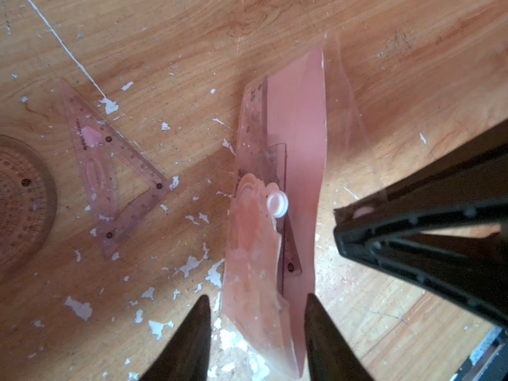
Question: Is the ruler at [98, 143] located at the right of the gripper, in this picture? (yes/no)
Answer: No

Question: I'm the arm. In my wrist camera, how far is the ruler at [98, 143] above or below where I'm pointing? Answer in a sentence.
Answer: Move 1.6 inches up.

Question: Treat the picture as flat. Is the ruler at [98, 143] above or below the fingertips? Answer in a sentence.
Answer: The ruler at [98, 143] appears above the fingertips in the picture.

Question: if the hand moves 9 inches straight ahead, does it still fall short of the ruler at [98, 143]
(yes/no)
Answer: No

